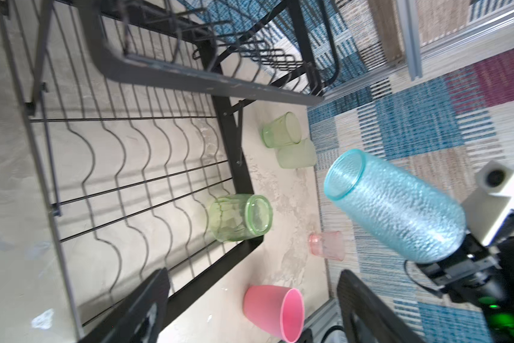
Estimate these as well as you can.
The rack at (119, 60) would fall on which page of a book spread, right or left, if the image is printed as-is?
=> left
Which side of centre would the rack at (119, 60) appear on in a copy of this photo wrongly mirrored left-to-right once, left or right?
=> right
